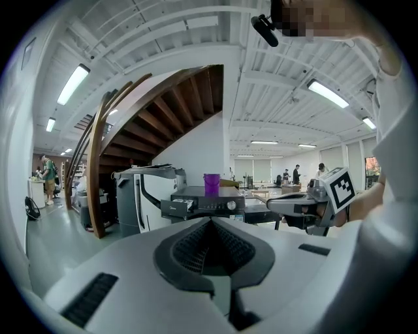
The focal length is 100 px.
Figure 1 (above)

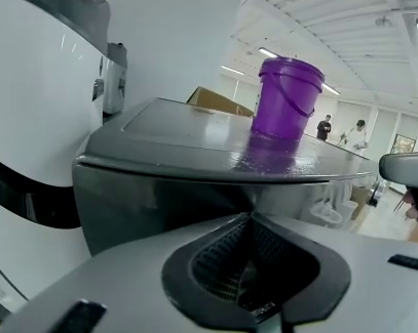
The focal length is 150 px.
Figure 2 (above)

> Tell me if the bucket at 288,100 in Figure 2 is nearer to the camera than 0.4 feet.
No.
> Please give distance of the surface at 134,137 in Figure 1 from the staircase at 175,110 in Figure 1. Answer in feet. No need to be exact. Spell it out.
Three feet.
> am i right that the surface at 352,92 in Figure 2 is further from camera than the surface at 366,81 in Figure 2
Yes.
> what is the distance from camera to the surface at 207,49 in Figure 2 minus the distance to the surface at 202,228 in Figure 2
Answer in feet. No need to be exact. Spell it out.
Four feet.
